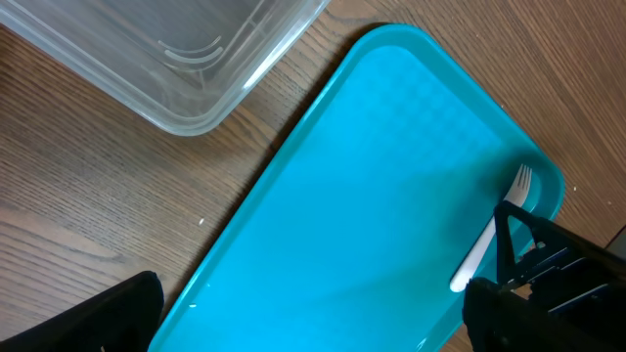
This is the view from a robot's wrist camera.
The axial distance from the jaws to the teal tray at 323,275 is 17cm.
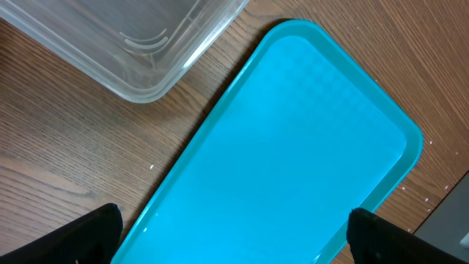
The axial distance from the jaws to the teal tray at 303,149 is 20cm.
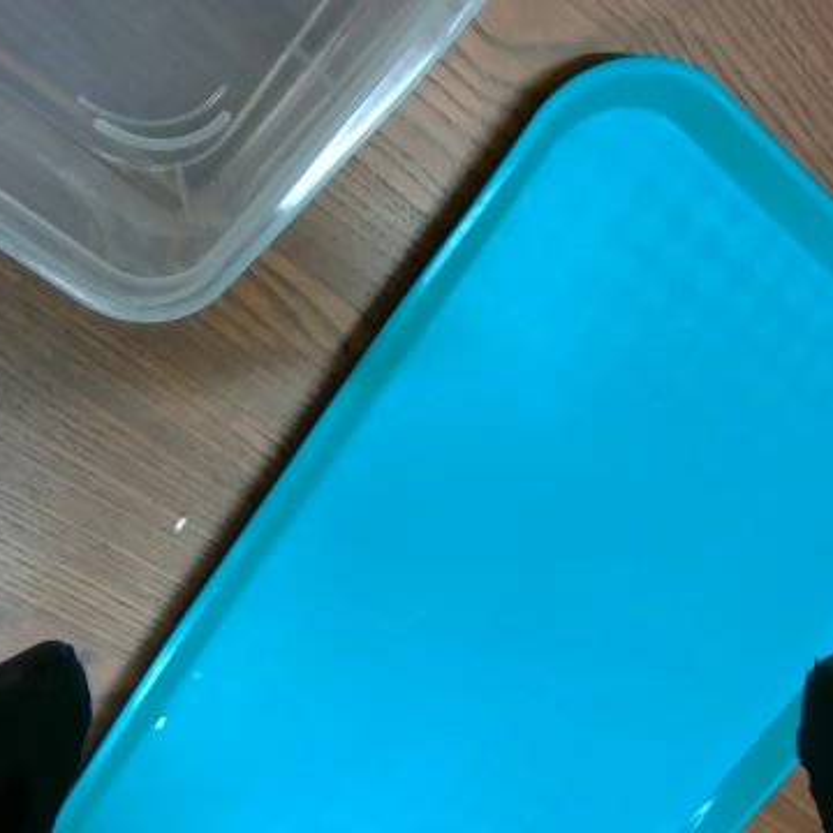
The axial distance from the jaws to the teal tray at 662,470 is 20cm.
